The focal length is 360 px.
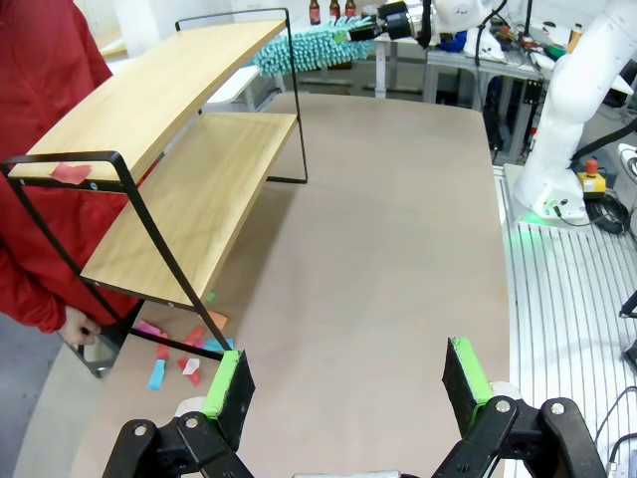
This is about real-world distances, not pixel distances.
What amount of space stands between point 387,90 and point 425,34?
2449 millimetres

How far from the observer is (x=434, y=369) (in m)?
0.47

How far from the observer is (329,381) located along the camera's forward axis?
47.2 centimetres

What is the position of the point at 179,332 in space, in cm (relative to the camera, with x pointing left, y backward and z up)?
(23.0, -53.4, -13.8)

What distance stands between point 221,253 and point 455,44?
1.86 metres

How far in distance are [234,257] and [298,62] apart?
1.578ft

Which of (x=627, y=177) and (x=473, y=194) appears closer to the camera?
(x=473, y=194)

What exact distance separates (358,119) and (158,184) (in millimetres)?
564

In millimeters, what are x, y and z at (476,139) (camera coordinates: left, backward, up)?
(-378, -821, 263)

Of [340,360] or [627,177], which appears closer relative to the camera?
[340,360]

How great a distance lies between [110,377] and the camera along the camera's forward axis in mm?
480

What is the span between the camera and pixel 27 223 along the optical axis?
0.46 metres

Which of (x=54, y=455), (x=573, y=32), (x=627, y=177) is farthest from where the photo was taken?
(x=573, y=32)

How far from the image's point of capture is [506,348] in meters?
0.48

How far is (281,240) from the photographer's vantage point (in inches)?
25.37

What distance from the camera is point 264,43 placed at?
16.77 inches

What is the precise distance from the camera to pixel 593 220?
0.80m

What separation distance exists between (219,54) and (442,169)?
530 millimetres

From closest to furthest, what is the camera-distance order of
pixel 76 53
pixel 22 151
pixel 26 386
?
1. pixel 22 151
2. pixel 76 53
3. pixel 26 386

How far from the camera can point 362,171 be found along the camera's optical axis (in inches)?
29.66

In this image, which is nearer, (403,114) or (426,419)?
(426,419)

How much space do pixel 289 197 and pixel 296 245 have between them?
127 millimetres

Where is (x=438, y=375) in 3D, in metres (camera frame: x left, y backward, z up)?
(-0.159, -0.464, -0.181)
